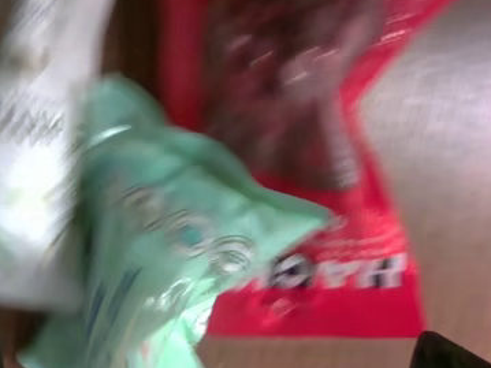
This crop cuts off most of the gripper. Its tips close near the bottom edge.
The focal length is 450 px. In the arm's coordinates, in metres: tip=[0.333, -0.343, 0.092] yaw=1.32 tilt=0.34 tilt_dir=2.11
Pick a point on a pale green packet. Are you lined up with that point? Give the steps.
Pale green packet: pixel (190, 226)
Spot straight below the gripper: (169, 278)
Offset right in the picture ~ 0.006 m
Offset up in the picture ~ 0.015 m
Picture right, in the arm's axes = (cos(yaw), sin(yaw)) = (cos(1.32), sin(1.32)) = (0.248, 0.969)
Picture up, in the arm's axes = (-sin(yaw), cos(yaw)) = (-0.969, 0.248)
Move = offset right * picture right + offset up * picture up = 0.006 * (0.248, 0.969) + 0.015 * (-0.969, 0.248) = (-0.013, 0.010) m
Goal = tip + move = (0.333, -0.343) + (-0.013, 0.010) = (0.320, -0.333) m
Length of the move = sqrt((-0.013)**2 + 0.010**2) = 0.016 m
Lined up (within 0.02 m)? 0.016 < 0.02, so yes
